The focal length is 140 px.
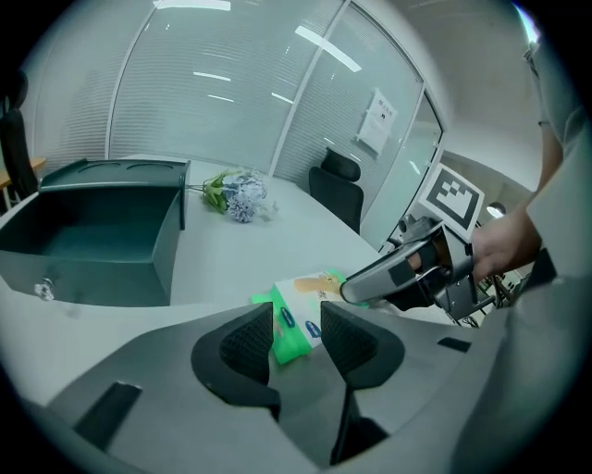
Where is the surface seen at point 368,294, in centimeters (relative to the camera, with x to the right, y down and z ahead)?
(7.5, 6.2, 13.0)

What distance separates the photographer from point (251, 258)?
7.62 inches

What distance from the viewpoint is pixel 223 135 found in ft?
2.18

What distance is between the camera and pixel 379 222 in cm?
169.0

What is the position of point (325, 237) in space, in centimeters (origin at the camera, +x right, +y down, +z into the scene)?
(7.4, 0.4, 35.0)

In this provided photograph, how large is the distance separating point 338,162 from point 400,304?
97.0 centimetres

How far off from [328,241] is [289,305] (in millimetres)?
238

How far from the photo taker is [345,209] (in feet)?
3.15

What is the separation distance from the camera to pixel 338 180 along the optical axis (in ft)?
3.04

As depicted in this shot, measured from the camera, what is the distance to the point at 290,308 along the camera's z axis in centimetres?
12.0

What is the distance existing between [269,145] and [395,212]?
184.5 centimetres

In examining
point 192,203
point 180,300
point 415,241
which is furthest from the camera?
point 192,203

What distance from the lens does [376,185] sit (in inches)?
51.75

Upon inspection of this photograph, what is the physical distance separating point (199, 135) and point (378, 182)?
1588 millimetres

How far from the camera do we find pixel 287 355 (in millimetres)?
97

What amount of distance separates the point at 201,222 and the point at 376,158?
4.842ft

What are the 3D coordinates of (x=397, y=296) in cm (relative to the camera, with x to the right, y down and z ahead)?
(13.0, 7.8, 14.9)

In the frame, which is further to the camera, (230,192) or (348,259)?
(348,259)

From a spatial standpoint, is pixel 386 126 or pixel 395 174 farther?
pixel 395 174

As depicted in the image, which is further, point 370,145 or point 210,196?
point 370,145

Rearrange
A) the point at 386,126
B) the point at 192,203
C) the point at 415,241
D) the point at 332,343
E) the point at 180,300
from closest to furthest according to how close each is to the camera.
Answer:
the point at 332,343 < the point at 180,300 < the point at 415,241 < the point at 192,203 < the point at 386,126

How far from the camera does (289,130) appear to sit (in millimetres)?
777

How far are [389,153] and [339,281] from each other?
1586mm
